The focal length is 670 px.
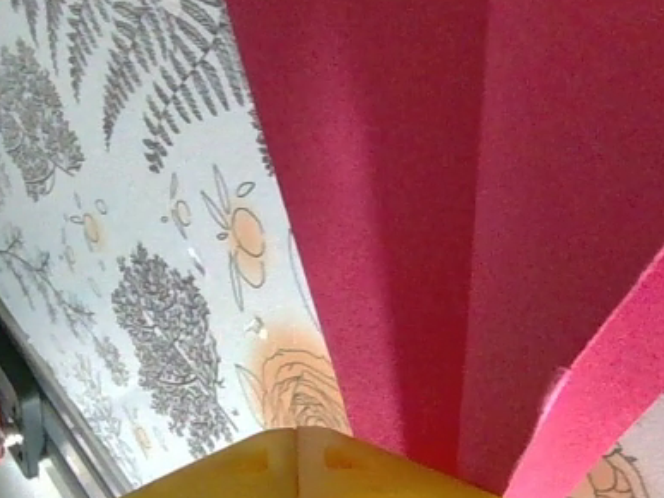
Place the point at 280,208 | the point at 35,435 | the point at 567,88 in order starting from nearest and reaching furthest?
the point at 567,88
the point at 280,208
the point at 35,435

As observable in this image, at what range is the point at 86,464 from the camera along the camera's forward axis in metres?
0.282

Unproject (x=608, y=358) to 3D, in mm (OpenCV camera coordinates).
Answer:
(32, 12, 80)

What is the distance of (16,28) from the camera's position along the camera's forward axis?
19.2cm

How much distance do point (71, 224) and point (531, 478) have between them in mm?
163

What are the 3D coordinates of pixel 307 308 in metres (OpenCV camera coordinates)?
(-0.005, 0.011, 0.130)

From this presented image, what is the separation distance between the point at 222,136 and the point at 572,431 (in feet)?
0.269

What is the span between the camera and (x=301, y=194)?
0.379ft

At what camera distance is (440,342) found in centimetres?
9.6

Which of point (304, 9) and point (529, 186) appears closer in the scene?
point (529, 186)

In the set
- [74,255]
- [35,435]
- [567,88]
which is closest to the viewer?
[567,88]

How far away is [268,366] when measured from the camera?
0.483 feet

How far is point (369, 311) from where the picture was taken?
107 millimetres

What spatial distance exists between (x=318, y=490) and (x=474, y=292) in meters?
0.033

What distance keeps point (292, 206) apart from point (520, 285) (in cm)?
4.8

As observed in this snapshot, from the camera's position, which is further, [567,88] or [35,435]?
[35,435]

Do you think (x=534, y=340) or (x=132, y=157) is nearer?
(x=534, y=340)

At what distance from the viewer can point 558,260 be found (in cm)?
8.0

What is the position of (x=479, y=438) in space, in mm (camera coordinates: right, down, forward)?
(20, 25, 93)

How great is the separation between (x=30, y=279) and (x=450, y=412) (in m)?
0.212

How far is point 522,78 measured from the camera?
7.8 cm

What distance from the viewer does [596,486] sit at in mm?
95
